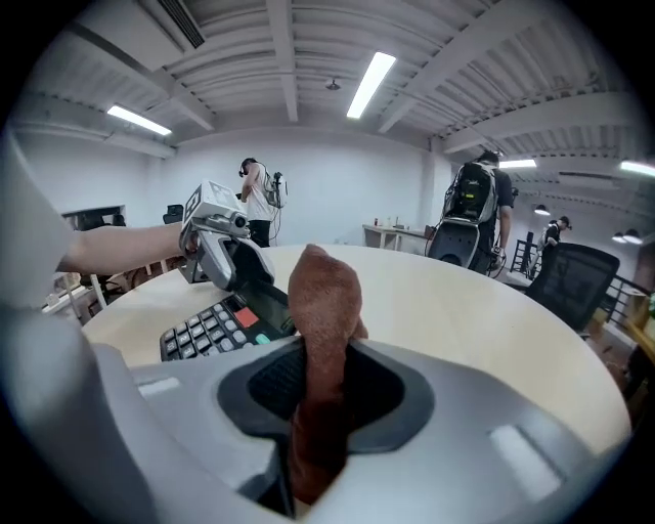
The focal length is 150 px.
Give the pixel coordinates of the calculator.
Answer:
(221, 321)

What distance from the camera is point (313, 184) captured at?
2.880 metres

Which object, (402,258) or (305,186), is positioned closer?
(402,258)

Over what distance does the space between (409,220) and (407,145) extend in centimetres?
174.0

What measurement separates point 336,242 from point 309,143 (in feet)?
6.911

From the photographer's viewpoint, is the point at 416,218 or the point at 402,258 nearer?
the point at 402,258

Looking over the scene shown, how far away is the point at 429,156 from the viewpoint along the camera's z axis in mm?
2825

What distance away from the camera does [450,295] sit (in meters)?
0.296

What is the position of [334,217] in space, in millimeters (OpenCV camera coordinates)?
(122, -917, 3125)

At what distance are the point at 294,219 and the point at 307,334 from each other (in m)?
3.166

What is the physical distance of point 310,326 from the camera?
83 mm

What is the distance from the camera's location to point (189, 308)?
0.638 feet

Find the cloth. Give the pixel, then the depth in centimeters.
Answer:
[323, 306], 8.5 centimeters

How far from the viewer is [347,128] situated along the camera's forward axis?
2.576 metres

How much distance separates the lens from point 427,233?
1.698 meters

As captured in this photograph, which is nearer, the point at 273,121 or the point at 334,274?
the point at 334,274

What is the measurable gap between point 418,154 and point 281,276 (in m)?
4.173

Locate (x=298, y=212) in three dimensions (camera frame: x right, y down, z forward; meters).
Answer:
(-0.603, -0.998, 3.009)

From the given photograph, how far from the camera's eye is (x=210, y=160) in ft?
8.056
